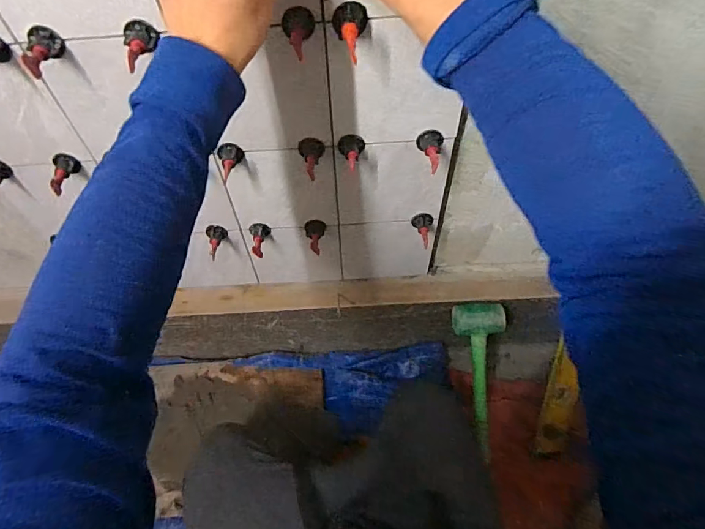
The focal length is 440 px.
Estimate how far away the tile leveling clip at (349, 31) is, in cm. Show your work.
Edges: (366, 8), (351, 61)
Physical size ~ 5.1 cm
Size in pixels = sqrt((366 - 351)**2 + (61 - 8)**2) = 55 px
Distance = focal length * physical size / size in pixels = 440 * 5.1 / 55 = 40.8 cm
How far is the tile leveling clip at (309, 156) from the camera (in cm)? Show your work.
Edges: (311, 137), (311, 180)
Physical size ~ 5.2 cm
Size in pixels = 180 - 137 = 43 px
Distance = focal length * physical size / size in pixels = 440 * 5.2 / 43 = 53.2 cm
